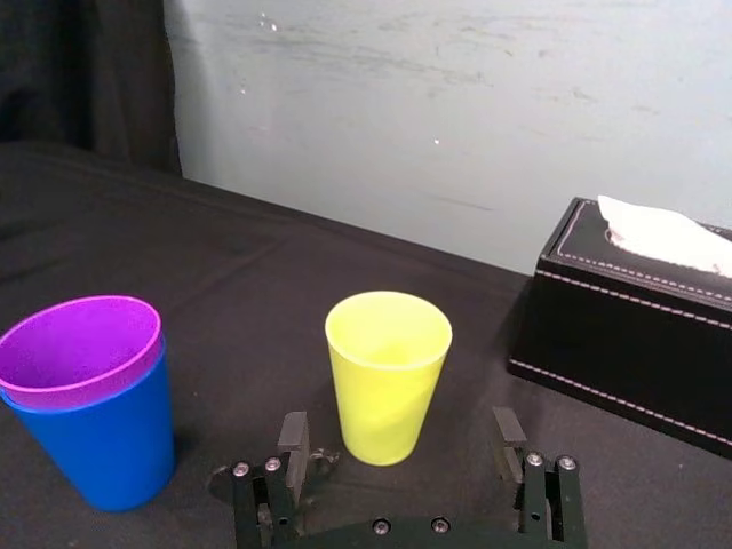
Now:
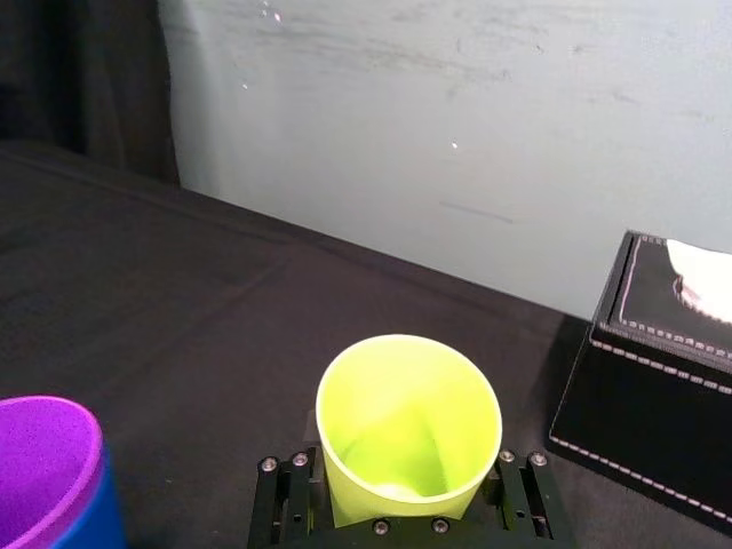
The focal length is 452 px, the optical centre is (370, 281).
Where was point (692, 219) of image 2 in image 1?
[647, 202]
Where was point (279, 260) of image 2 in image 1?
[280, 236]
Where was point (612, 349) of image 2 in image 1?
[551, 275]
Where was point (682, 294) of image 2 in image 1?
[611, 238]
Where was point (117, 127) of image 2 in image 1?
[123, 129]
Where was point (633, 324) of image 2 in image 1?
[567, 255]
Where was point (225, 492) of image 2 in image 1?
[243, 401]
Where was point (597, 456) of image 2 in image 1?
[547, 372]
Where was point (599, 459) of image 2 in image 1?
[549, 374]
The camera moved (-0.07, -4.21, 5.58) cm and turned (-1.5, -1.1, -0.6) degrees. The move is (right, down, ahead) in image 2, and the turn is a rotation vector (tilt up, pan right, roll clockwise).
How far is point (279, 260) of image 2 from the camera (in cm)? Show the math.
Match in image 1: (280, 236)
Lens distortion: small
With the camera's turn undone = (280, 236) rotated by (1.5, 1.1, 0.6) degrees = (289, 223)
Disparity in y = 223 − 260 = -37 px
Pixels from centre = 223 − 281 = -58 px
Depth = (focal length × move down − pixels from centre × move ahead) ÷ disparity = (452 × (-4.21) − (-58) × 5.58) ÷ (-37) = (-1902.92 − (-323.64)) ÷ (-37) = -1579.28 ÷ (-37) = 42.7 cm
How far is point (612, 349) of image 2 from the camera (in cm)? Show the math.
Match in image 1: (551, 275)
Lens distortion: small
With the camera's turn undone = (551, 275) rotated by (1.5, 1.1, 0.6) degrees = (561, 265)
Disparity in y = 265 − 349 = -84 px
Pixels from centre = 265 − 281 = -16 px
Depth = (focal length × move down − pixels from centre × move ahead) ÷ disparity = (452 × (-4.21) − (-16) × 5.58) ÷ (-84) = (-1902.92 − (-89.28)) ÷ (-84) = -1813.64 ÷ (-84) = 21.6 cm
